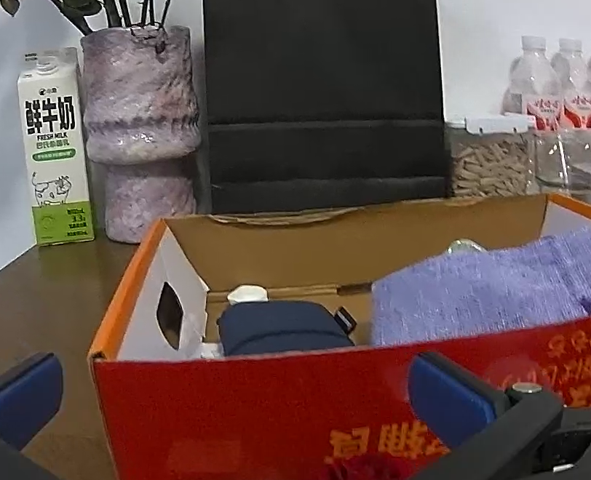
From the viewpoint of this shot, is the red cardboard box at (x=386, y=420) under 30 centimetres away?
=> yes
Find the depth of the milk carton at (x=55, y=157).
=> 58.4 centimetres.
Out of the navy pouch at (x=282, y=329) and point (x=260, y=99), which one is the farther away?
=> That's point (x=260, y=99).
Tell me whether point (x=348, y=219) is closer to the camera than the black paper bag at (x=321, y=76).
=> yes
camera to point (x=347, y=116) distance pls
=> Roughly 56.9 centimetres from the viewpoint.
